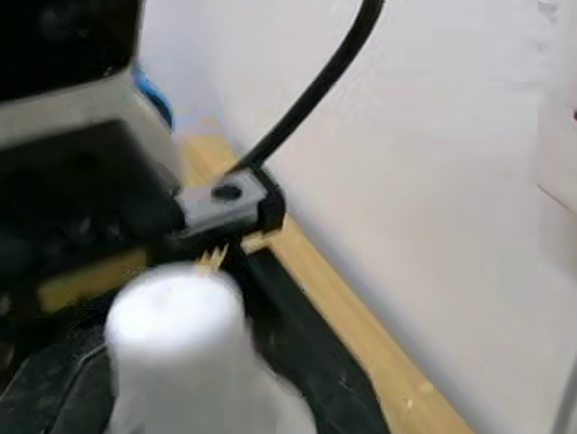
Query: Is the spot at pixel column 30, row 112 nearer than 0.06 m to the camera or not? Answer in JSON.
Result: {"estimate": false}
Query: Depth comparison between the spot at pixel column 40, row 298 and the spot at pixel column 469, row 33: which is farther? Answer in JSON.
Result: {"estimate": "spot at pixel column 469, row 33"}
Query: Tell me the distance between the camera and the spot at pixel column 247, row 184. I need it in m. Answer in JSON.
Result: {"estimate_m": 0.14}
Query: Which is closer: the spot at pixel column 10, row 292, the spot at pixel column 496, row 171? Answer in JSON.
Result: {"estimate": "spot at pixel column 10, row 292"}
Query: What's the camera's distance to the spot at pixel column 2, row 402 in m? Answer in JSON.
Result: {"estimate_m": 0.07}
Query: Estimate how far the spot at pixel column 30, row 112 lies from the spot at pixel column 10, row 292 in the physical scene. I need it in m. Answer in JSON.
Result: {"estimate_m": 0.03}
